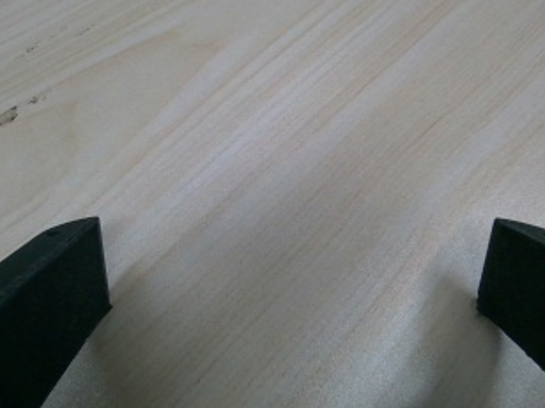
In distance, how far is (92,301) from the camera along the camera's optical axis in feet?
0.25

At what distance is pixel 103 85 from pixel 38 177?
38 mm

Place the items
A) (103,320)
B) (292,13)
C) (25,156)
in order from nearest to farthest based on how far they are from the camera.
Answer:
(103,320)
(25,156)
(292,13)

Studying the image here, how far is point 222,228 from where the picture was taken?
0.11 metres

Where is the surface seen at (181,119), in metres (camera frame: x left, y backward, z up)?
(0.029, -0.122, 0.027)

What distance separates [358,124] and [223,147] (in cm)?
4.4

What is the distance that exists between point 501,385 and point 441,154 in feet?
0.21

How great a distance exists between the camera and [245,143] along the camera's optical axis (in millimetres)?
119

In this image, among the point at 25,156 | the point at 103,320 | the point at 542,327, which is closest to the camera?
the point at 542,327

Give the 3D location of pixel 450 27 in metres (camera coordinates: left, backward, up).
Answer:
(-0.067, -0.146, 0.066)

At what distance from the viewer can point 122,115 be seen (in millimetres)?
122

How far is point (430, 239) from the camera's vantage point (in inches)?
4.21

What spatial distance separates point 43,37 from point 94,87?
0.03 meters

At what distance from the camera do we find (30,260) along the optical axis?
6.4 cm

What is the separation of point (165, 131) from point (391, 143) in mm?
71

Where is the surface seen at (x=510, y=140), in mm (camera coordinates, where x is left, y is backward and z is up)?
(-75, -123, 20)

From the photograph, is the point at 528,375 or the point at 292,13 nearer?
the point at 528,375

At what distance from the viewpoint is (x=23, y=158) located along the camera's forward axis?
4.48 inches

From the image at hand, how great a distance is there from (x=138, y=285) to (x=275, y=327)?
3.7 centimetres

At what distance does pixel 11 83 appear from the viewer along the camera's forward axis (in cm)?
12.7

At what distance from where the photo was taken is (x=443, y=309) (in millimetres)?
98

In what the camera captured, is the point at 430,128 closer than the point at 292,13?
Yes

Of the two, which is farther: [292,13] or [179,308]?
[292,13]
